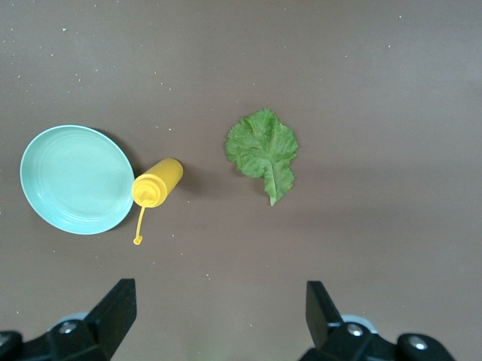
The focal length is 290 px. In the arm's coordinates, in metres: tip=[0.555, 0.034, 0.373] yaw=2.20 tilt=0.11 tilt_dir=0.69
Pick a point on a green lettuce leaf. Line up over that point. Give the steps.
Green lettuce leaf: at (261, 146)
Spot straight below the gripper: (233, 167)
Offset right in the picture ≈ 0.051 m
Offset up in the picture ≈ 0.040 m
Picture right, in the arm's axes = (cos(yaw), sin(yaw)) = (cos(2.20), sin(2.20)) = (-0.589, 0.808)
Picture up, in the arm's axes = (-sin(yaw), cos(yaw)) = (-0.808, -0.589)
Move = offset right × picture right + offset up × picture up = 0.051 × (-0.589, 0.808) + 0.040 × (-0.808, -0.589) = (-0.062, 0.018) m
Goal = tip + move = (0.555, 0.034) + (-0.062, 0.018) = (0.493, 0.052) m
Distance to move = √((-0.062)² + 0.018²) = 0.065 m
Lined up before moving (within 0.02 m)? 0.065 ≥ 0.02, so no
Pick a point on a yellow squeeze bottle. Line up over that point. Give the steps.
Yellow squeeze bottle: at (153, 186)
Spot straight below the gripper: (233, 167)
Offset right in the picture ≈ -0.102 m
Offset up in the picture ≈ 0.005 m (measured parallel to the ground, though from here the point appears below the landing spot)
Picture right, in the arm's axes = (cos(yaw), sin(yaw)) = (cos(2.20), sin(2.20)) = (-0.589, 0.808)
Picture up, in the arm's axes = (-sin(yaw), cos(yaw)) = (-0.808, -0.589)
Move = offset right × picture right + offset up × picture up = -0.102 × (-0.589, 0.808) + 0.005 × (-0.808, -0.589) = (0.056, -0.085) m
Goal = tip + move = (0.555, 0.034) + (0.056, -0.085) = (0.611, -0.051) m
Distance to move = √(0.056² + (-0.085)²) = 0.102 m
Lined up before moving (within 0.02 m)? 0.102 ≥ 0.02, so no
